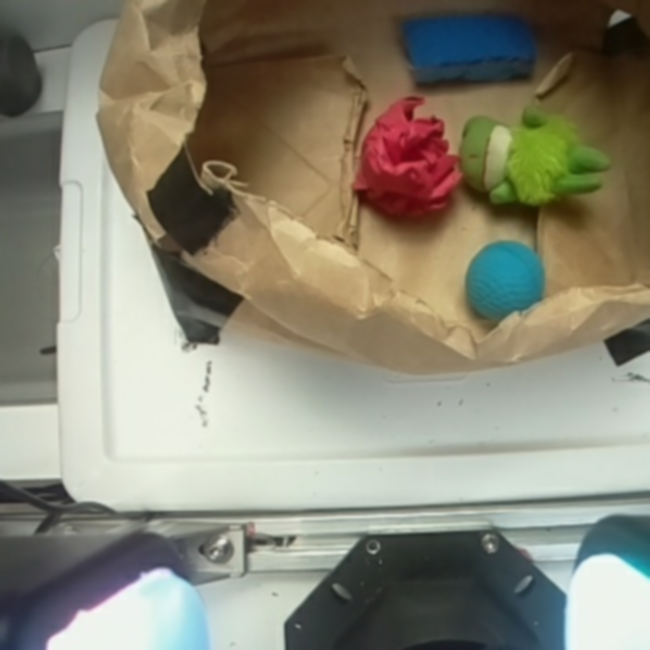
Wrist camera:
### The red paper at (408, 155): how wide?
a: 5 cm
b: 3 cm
a

